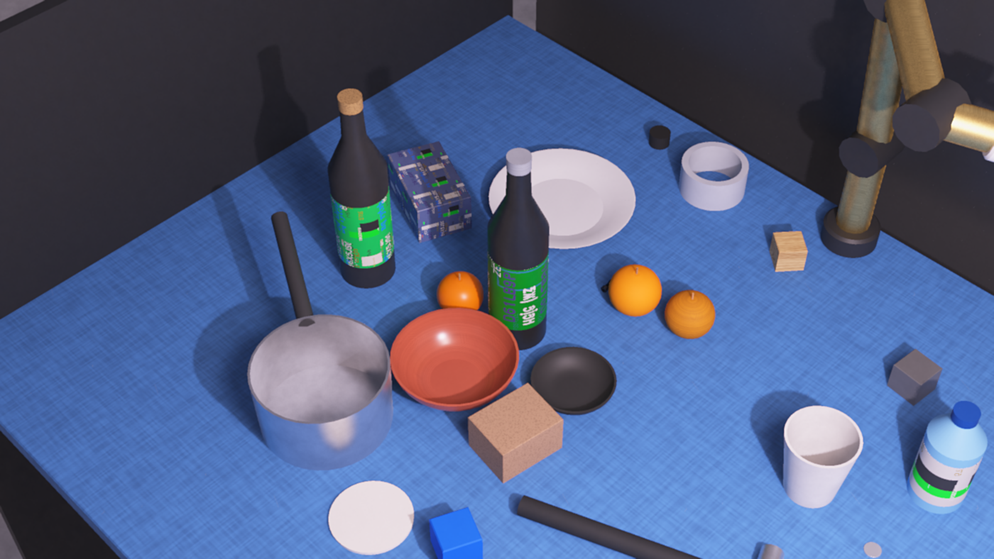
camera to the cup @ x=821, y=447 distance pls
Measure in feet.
5.2
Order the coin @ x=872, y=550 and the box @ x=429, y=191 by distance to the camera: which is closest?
coin
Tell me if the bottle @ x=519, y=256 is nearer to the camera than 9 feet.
yes
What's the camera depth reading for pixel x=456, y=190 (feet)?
6.1
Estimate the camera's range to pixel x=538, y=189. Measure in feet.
6.4
